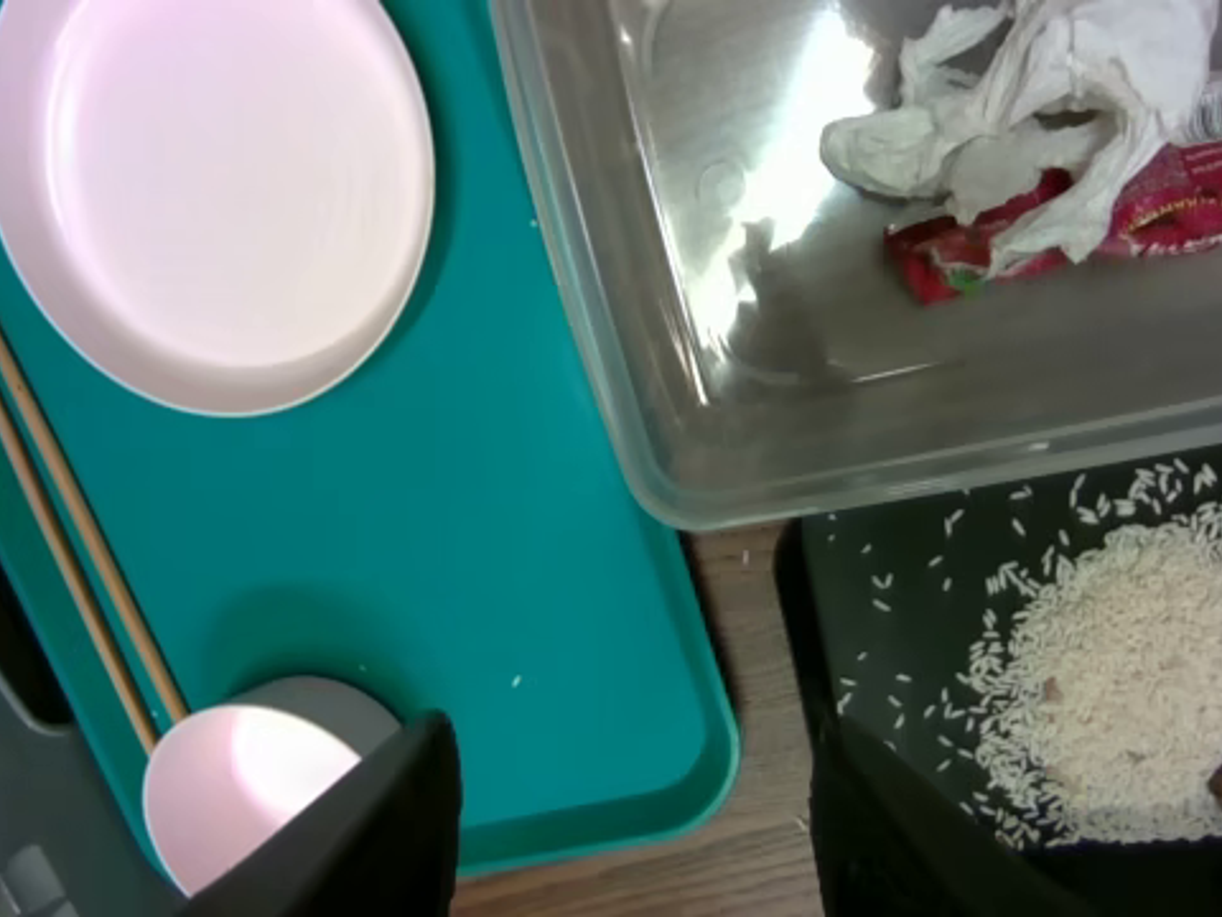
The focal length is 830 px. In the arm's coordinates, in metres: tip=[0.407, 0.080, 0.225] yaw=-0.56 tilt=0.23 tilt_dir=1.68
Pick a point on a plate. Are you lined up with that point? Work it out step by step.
Plate: pixel (207, 141)
Spot straight below the gripper: (723, 406)
Error right in the picture ≈ -0.201 m
Error up in the picture ≈ 0.097 m
Picture right, in the arm's axes = (cos(yaw), sin(yaw)) = (cos(-0.56), sin(-0.56)) = (0.847, -0.531)
Picture up, in the arm's axes = (-sin(yaw), cos(yaw)) = (0.531, 0.847)
Move = error right · picture right + error up · picture up = -0.201 · (0.847, -0.531) + 0.097 · (0.531, 0.847) = (-0.119, 0.189) m
New position = tip + move = (0.407, 0.080) + (-0.119, 0.189) = (0.288, 0.269) m
Distance to move = √((-0.119)² + 0.189²) = 0.223 m
Lined up (within 0.02 m)? 0.223 ≥ 0.02, so no
